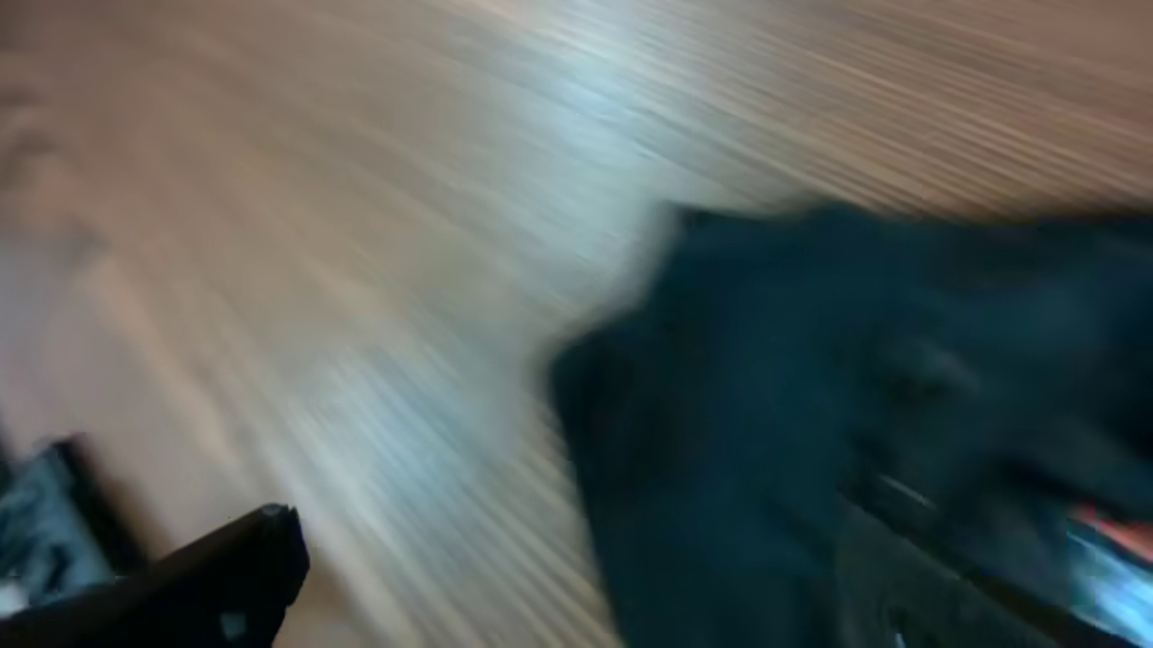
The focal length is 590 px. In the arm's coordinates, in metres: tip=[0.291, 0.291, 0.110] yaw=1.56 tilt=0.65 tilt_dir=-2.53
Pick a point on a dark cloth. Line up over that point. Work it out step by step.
Dark cloth: at (775, 432)
Where the gripper would land: (710, 450)
Gap right in the image ≈ 0.022 m
Gap up in the image ≈ 0.007 m
Image right, in the arm's axes = (cos(yaw), sin(yaw)) = (cos(1.56), sin(1.56)) = (0.011, 1.000)
Image up, in the arm's axes = (-sin(yaw), cos(yaw)) = (-1.000, 0.011)
Move = gap right · image right + gap up · image up = 0.022 · (0.011, 1.000) + 0.007 · (-1.000, 0.011) = (-0.007, 0.022) m
Target = tip + move = (0.291, 0.291) + (-0.007, 0.022) = (0.284, 0.313) m
Length of the move = √((-0.007)² + 0.022²) = 0.023 m
Lined up before moving (within 0.02 m)? 0.023 ≥ 0.02, so no
